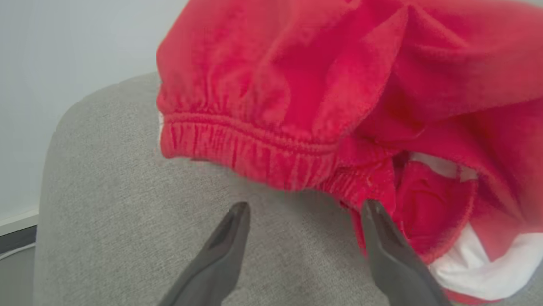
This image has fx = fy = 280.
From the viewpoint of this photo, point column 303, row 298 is 117 mm away.
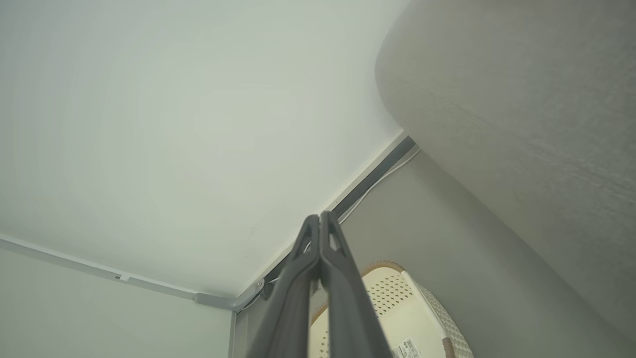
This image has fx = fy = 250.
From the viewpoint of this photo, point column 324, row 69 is 576 mm away.
